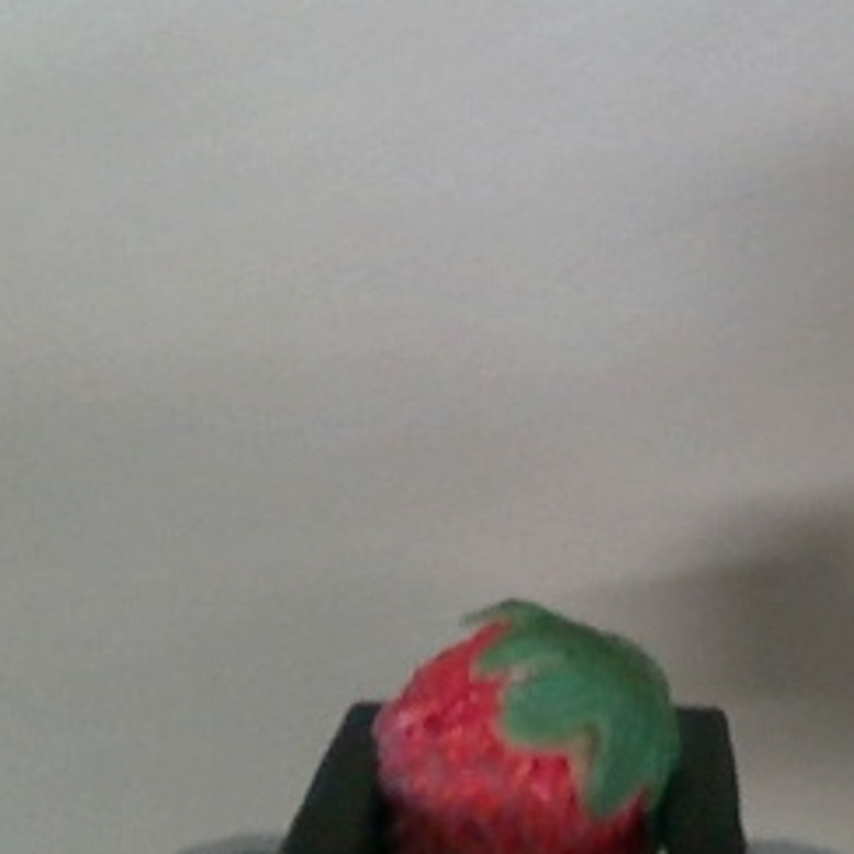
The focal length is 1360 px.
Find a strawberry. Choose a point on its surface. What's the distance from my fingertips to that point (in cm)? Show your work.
Where the fingertips would meet: pixel (542, 789), depth ≈ 16.4 cm
Strawberry: pixel (526, 747), depth ≈ 13.4 cm
Ahead = object depth - fingertip depth = 13.4 - 16.4 = -3.0 cm
Right of the fingertips ≈ 0.0 cm
Down from the fingertips ≈ -1.5 cm
Total distance = √(ahead² + right² + down²) = √((-3.0)² + 0.0² + (-1.5)²) = 3.4 cm
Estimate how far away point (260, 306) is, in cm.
22.3
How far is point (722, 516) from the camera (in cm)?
20.8
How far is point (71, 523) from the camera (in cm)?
24.2
